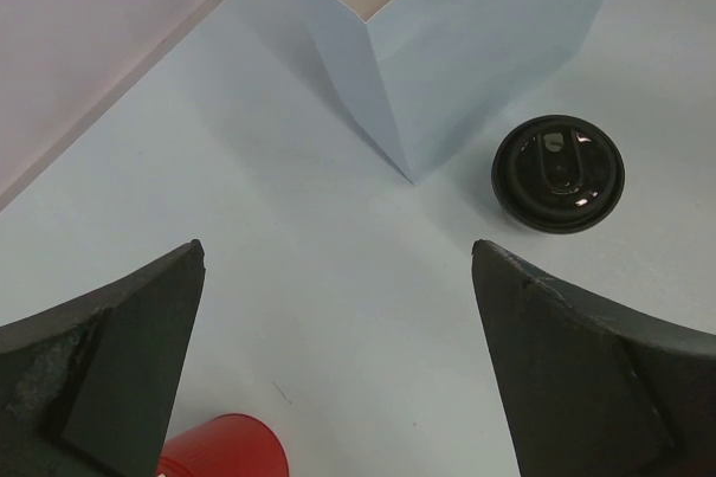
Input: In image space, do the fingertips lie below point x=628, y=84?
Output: Yes.
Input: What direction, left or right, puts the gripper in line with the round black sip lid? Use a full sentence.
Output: In the photo, the round black sip lid is found to the right of the gripper.
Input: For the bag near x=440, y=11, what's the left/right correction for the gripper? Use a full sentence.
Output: Compared with the fingertips, the bag sits off to the side by 53 millimetres to the right.
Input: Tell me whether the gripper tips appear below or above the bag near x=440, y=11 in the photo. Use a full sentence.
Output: The gripper tips appear below the bag near x=440, y=11 in the photo.
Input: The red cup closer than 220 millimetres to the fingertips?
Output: No.
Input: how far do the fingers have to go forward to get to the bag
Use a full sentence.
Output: The along-axis distance from the fingertips to the bag works out to 139 millimetres.
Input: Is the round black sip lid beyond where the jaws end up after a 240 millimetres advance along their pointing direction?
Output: No.
